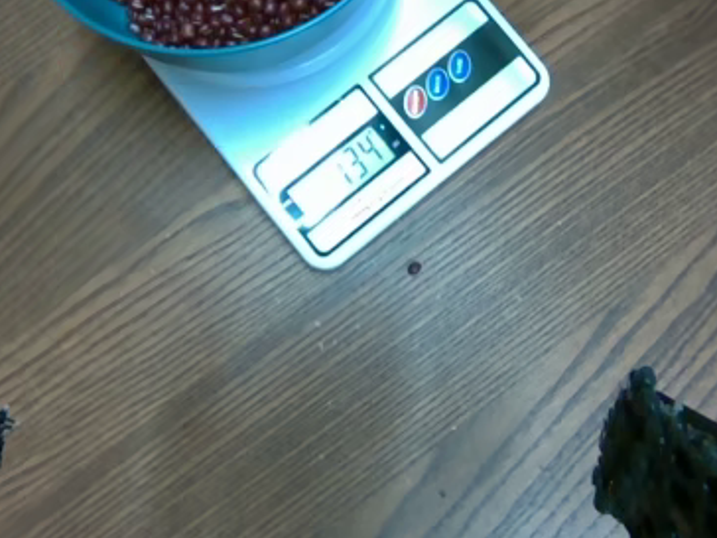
Question: fingertips to the white scale seen at column 363, row 119 under 13 centimeters? Answer yes or no.
Answer: No.

